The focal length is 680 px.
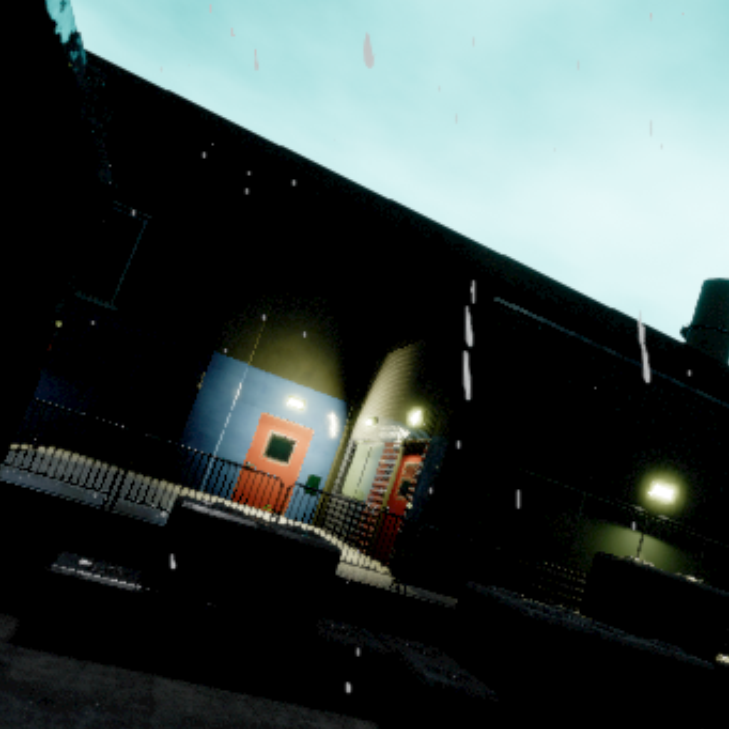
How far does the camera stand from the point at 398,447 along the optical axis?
1458cm

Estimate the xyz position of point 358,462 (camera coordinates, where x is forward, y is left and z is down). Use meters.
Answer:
(17.81, 0.05, 2.64)

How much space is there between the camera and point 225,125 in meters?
18.7

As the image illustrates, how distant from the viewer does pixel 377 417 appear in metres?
17.0

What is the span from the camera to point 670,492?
1236 cm

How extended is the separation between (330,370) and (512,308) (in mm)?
8351

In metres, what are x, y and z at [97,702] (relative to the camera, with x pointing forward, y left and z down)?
(6.32, 2.37, 3.09)

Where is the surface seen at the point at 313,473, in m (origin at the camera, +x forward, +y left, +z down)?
(18.92, 1.28, 3.08)

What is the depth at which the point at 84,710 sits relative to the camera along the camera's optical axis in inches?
239

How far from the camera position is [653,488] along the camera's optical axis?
12329mm

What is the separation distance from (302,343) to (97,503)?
10.7 meters

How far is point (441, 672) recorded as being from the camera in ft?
25.3

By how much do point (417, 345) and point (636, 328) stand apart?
911 cm

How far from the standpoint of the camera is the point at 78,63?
295cm

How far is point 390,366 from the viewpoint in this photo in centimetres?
1788

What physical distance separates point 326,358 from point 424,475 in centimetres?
806

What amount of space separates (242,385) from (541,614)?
12.4 metres
